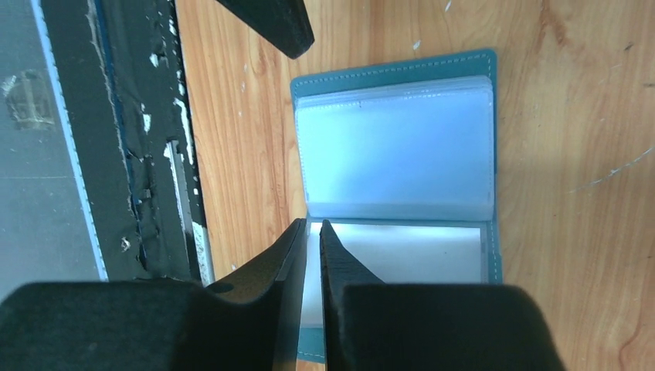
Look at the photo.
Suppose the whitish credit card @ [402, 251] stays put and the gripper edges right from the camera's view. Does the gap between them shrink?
yes

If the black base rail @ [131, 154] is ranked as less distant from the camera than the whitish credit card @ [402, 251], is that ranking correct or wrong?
wrong

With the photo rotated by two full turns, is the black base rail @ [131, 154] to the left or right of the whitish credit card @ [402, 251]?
left

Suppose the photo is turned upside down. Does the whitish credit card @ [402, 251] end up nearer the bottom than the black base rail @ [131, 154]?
no

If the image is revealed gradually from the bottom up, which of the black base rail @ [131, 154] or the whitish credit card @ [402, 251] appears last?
the black base rail

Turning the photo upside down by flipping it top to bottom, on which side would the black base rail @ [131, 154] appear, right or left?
left

